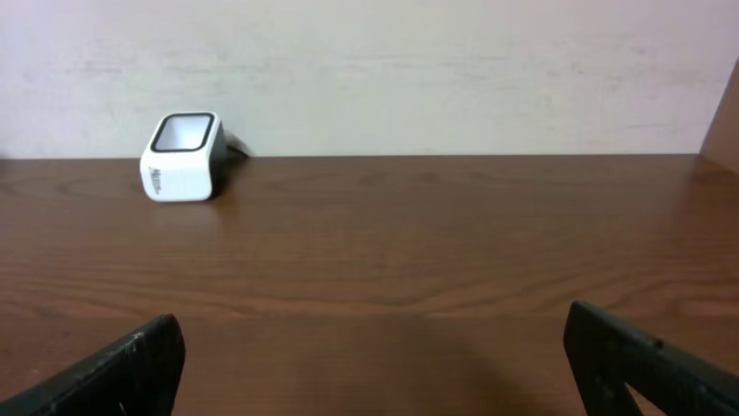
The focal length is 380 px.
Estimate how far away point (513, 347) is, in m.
0.285
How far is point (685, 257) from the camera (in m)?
0.373
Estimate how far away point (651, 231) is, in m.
0.413
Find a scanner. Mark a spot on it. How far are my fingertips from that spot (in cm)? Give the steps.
Where the fingertips would meet: pixel (365, 344), depth ≈ 9.5 cm
Scanner: pixel (180, 156), depth ≈ 45.8 cm
Ahead = object depth - fingertip depth = 45.8 - 9.5 = 36.3 cm
Right of the fingertips ≈ -22.8 cm
Down from the fingertips ≈ -9.6 cm
Total distance = √(ahead² + right² + down²) = √(36.3² + (-22.8)² + (-9.6)²) = 43.9 cm
